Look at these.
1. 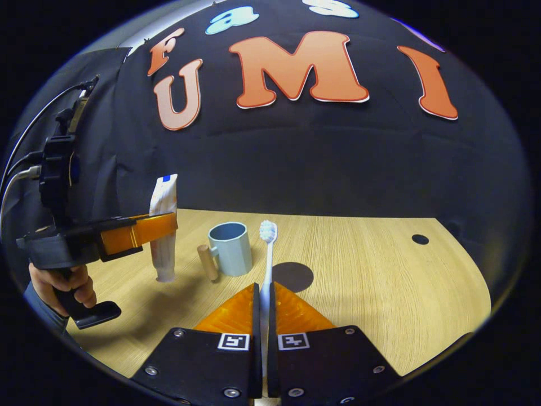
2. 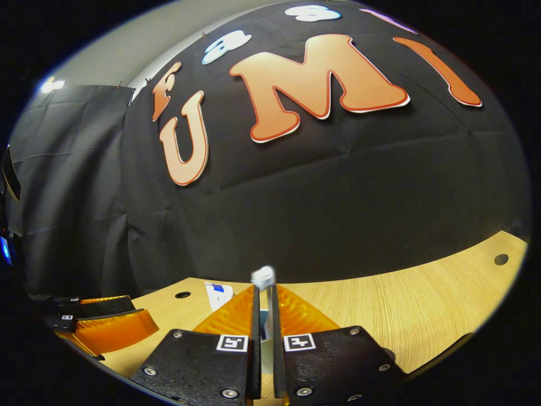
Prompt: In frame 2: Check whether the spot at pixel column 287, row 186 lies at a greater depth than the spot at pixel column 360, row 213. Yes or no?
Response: Yes

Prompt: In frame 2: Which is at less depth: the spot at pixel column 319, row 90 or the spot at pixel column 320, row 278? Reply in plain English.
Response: The spot at pixel column 319, row 90 is the nearer one.

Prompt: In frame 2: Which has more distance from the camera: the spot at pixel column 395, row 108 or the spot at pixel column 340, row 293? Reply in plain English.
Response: My answer is the spot at pixel column 340, row 293.

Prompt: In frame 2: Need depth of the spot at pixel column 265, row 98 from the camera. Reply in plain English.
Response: I'd say 35.3 cm.

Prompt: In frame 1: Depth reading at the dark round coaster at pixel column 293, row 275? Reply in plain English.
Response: The dark round coaster at pixel column 293, row 275 sits about 30.6 cm away.

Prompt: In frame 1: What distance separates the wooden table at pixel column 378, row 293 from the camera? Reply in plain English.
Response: Estimated at 22.6 cm.

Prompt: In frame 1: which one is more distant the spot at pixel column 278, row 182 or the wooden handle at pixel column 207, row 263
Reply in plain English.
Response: My answer is the spot at pixel column 278, row 182.

